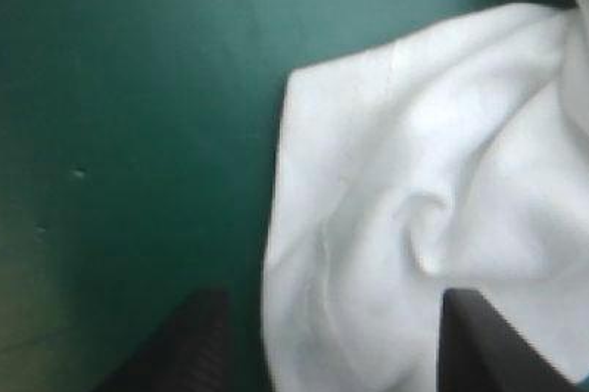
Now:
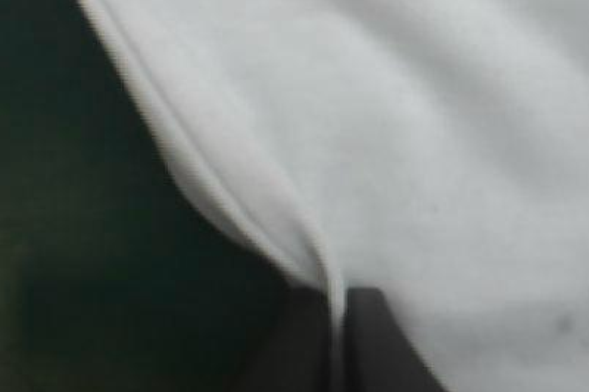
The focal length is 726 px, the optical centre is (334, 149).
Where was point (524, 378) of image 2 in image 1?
out of view
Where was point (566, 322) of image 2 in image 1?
out of view
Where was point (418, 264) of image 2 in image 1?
out of view
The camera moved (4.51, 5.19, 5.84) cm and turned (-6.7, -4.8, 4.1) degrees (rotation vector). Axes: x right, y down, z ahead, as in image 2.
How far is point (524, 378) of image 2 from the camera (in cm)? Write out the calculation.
Same point in image 1: out of view, so can't triangulate
Estimated depth: about 11.8 cm
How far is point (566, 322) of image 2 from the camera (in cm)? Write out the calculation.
Same point in image 1: out of view, so can't triangulate
Estimated depth: about 11.7 cm
